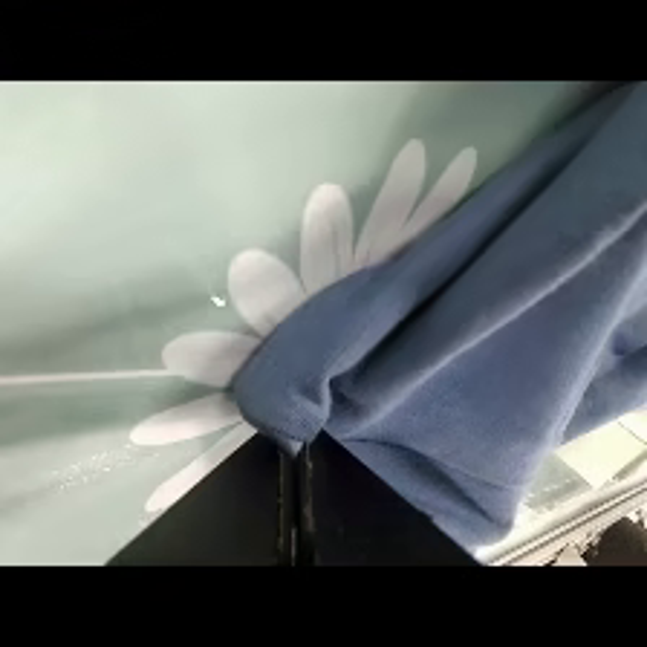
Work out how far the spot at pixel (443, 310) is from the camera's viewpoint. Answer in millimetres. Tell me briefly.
The camera sees the spot at pixel (443, 310) at a depth of 178 mm.
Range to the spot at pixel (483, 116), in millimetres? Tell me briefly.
The depth of the spot at pixel (483, 116) is 153 mm.
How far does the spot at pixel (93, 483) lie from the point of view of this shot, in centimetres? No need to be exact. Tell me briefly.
The spot at pixel (93, 483) appears at a camera distance of 16 cm.
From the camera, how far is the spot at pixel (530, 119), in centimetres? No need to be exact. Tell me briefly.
Relative to the camera, the spot at pixel (530, 119) sits at a depth of 16 cm.
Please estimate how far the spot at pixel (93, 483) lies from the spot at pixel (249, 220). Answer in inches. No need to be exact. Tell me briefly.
Between the spot at pixel (93, 483) and the spot at pixel (249, 220), the distance is 3 in.
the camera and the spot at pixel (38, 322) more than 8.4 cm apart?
yep
